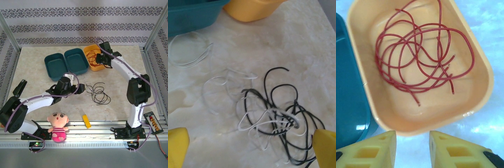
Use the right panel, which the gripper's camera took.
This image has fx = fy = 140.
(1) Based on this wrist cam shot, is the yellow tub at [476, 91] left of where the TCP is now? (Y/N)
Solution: N.
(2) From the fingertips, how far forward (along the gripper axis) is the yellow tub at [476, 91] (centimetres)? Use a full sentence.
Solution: Counting only the direction the gripper points, the yellow tub at [476, 91] is ahead of the jaw tips by 11.1 cm.
